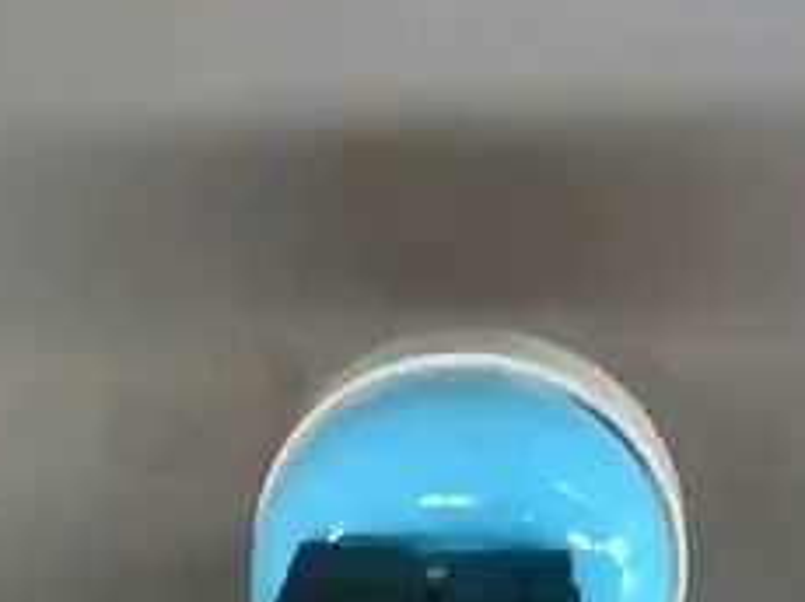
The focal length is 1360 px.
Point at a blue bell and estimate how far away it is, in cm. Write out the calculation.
Position in the image: (467, 460)
Opposite edges: (273, 457), (688, 554)
Size in pixels = sqrt((688 - 273)**2 + (554 - 457)**2) = 426 px
True size ~ 5.9 cm
Distance = focal length * true size / size in pixels = 1360 * 5.9 / 426 = 18.8 cm
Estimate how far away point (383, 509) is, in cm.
17.3
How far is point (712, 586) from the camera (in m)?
0.202
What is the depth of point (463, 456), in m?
0.175
